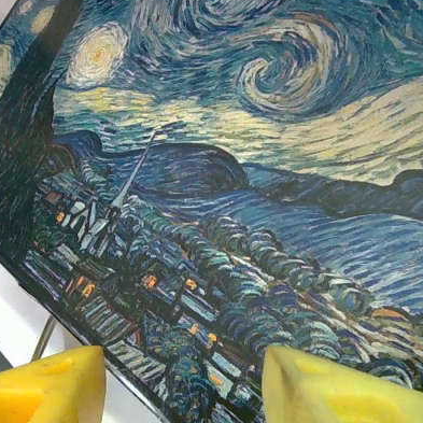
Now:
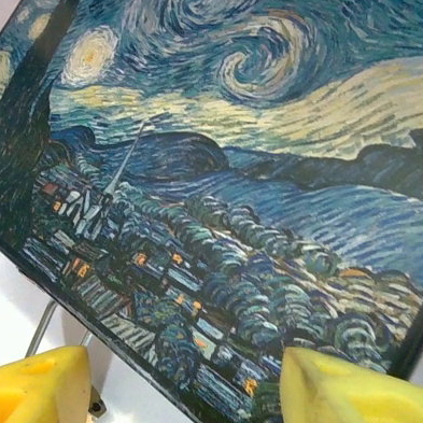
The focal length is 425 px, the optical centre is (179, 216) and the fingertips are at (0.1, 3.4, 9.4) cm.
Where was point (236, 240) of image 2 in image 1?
[256, 268]
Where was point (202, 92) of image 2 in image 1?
[220, 100]
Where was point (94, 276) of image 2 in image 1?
[100, 296]
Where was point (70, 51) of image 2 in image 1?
[76, 48]
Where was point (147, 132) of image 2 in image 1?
[159, 142]
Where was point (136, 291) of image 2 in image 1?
[145, 316]
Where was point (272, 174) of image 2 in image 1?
[297, 197]
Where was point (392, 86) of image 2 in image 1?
out of view
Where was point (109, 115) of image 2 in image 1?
[117, 121]
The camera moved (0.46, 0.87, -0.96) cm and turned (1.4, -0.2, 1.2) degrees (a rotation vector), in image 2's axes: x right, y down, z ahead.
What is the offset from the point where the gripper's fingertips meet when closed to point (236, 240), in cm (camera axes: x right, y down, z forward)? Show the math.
In image 1: (256, 268)
Lens distortion: small
Corrected for the turn = (256, 268) rotated by (-1.4, 0.2, -1.2) degrees = (259, 277)
Parallax in y = 277 − 240 = 37 px
Pixels from centre = 277 − 216 = 61 px
Depth = (focal length × move down − pixels from centre × move ahead) / parallax = (425 × 0.87 − 61 × (-0.96)) / 37 = (369.75 − (-58.56)) / 37 = 428.31 / 37 = 11.6 cm
Right of the camera = (x − centre x) × depth / focal length = (236 − 179) × 11.6 / 425 = 1.6 cm
Down from the camera = (y − centre y) × depth / focal length = (240 − 216) × 11.6 / 425 = 0.7 cm
Offset = (right, down, depth) − fingertips = (1.6, 0.7, 11.6) − (0.1, 3.4, 9.4) = (1.5, -2.7, 2.2) cm
If I closed now, would that point be between the fingertips? no
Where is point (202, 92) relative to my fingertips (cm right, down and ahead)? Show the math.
In image 1: (220, 100)
Lens distortion: small
Corrected for the turn = (220, 100) rotated by (-1.4, 0.2, -1.2) degrees = (219, 110)
Parallax in y = 110 − 92 = 18 px
Pixels from centre = 110 − 216 = -106 px
Depth = (focal length × move down − pixels from centre × move ahead) / parallax = (425 × 0.87 − (-106) × (-0.96)) / 18 = (369.75 − 101.76) / 18 = 267.99 / 18 = 14.9 cm
Right of the camera = (x − centre x) × depth / focal length = (202 − 179) × 14.9 / 425 = 0.8 cm
Down from the camera = (y − centre y) × depth / focal length = (92 − 216) × 14.9 / 425 = -4.3 cm
Offset = (right, down, depth) − fingertips = (0.8, -4.3, 14.9) − (0.1, 3.4, 9.4) = (0.7, -7.7, 5.5) cm
If I closed now, would that point be between the fingertips? no
